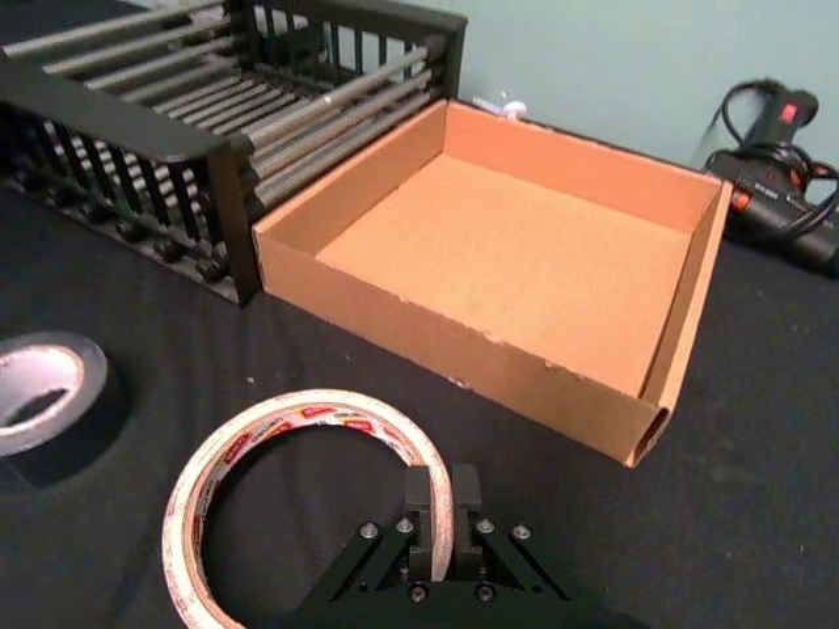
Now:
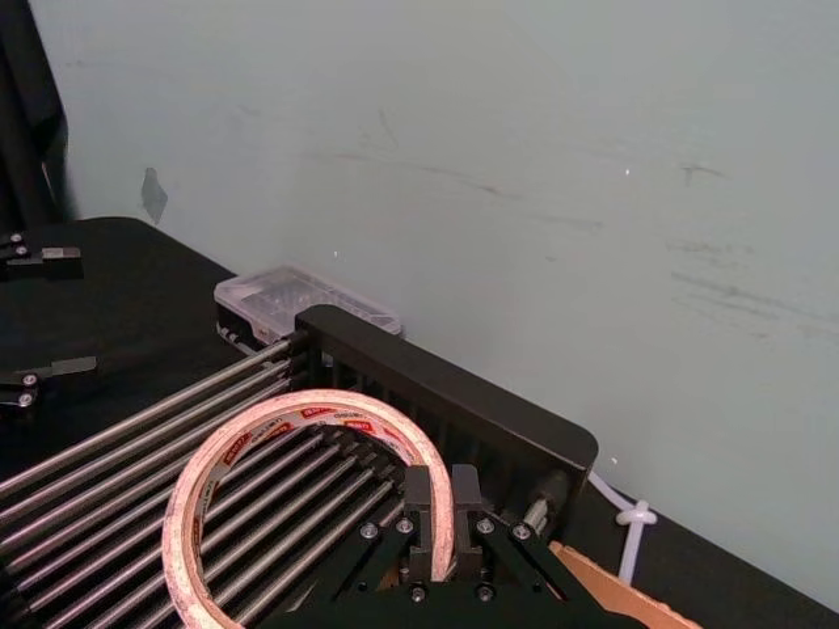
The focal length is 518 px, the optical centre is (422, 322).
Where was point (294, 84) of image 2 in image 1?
out of view
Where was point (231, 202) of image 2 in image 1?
out of view
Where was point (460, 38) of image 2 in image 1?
out of view
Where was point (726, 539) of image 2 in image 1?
[586, 130]
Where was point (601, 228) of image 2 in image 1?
out of view
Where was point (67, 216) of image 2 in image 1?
out of view
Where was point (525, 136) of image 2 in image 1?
out of view
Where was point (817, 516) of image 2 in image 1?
[640, 82]
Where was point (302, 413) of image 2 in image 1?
moved
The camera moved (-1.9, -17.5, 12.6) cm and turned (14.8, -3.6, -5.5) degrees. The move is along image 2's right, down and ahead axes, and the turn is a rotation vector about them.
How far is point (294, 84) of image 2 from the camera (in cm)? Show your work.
Match in image 1: out of view, so can't triangulate
Depth by eye ≈ 44.7 cm
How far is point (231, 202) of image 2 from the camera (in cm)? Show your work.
Match in image 1: out of view, so can't triangulate
Depth by eye ≈ 57.1 cm
